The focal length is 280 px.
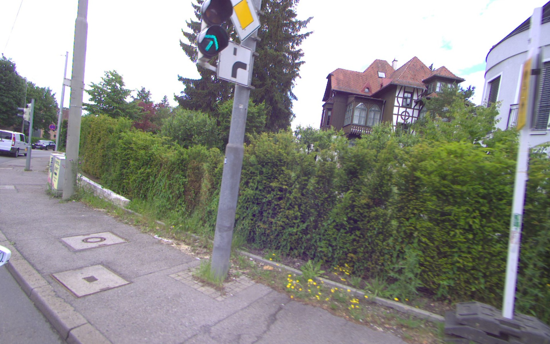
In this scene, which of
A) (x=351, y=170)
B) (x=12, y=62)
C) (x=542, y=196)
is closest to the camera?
(x=542, y=196)

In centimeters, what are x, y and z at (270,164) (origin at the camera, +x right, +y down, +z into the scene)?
(-10, -26, 498)

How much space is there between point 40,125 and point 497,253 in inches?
2674

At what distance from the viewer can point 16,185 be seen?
9461 millimetres

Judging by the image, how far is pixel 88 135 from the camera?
36.7 ft

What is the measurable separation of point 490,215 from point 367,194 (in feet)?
4.63

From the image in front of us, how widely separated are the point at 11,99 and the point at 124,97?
32.3m

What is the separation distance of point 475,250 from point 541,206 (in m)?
0.80

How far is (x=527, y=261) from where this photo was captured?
118 inches

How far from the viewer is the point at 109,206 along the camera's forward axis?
23.5ft

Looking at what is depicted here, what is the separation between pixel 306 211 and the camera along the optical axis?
4408mm

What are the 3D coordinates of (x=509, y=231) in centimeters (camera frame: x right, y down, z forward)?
(259, 55, 314)

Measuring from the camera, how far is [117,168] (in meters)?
8.34

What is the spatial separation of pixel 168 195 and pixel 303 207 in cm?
359

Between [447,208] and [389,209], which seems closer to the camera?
[447,208]

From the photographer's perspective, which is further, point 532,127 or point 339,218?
point 339,218

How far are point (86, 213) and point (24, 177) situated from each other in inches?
309

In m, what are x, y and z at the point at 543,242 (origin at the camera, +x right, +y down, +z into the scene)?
(2.72, 0.61, 2.88)

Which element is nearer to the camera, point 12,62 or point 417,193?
point 417,193

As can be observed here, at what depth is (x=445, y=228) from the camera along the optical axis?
3.48 m

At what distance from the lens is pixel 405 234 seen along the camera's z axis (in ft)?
12.0

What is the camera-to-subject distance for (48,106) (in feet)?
172

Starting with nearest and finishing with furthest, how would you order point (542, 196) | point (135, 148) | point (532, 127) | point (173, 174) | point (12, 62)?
point (532, 127) < point (542, 196) < point (173, 174) < point (135, 148) < point (12, 62)
